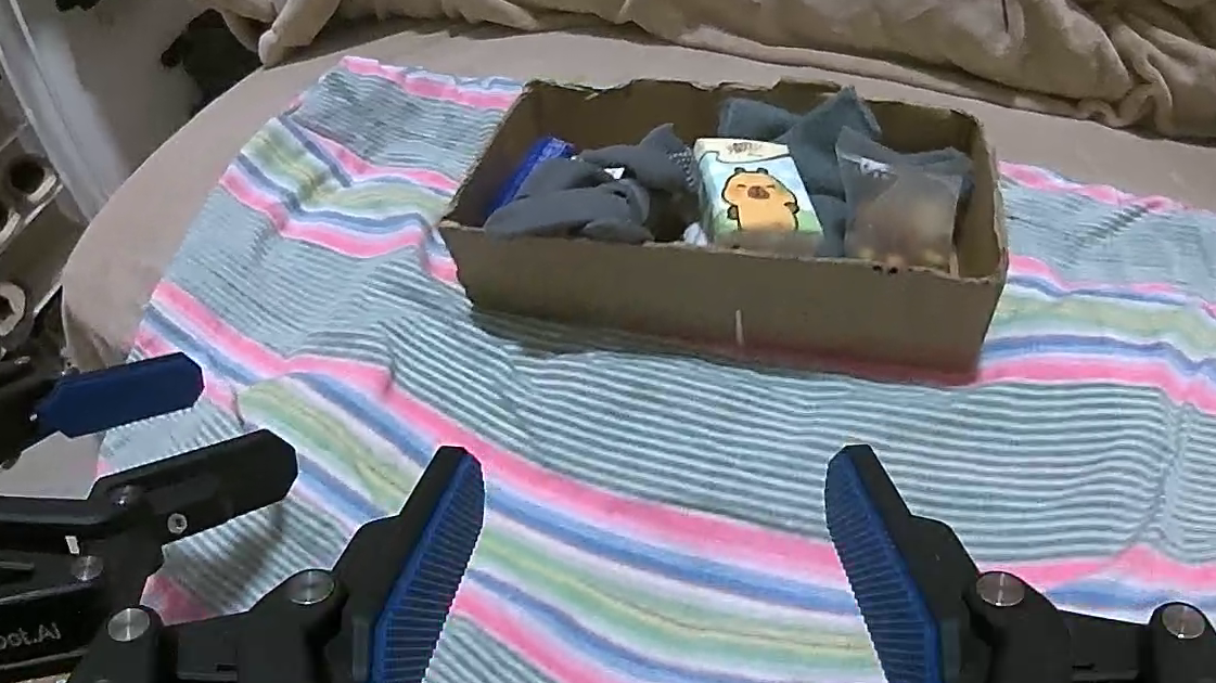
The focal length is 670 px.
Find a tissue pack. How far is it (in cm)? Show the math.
Location: (760, 202)
Opposite edges: (701, 200), (808, 194)
Size in the image = sqrt((808 - 701)^2 + (200 - 194)^2) = 107 px
Real size: about 4.8 cm
Depth = focal length * real size / size in the image = 670 * 4.8 / 107 = 30.1 cm
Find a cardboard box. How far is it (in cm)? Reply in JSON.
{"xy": [729, 307], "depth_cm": 29.1}
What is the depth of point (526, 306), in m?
0.333
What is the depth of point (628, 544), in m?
0.264
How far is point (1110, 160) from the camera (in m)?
0.430
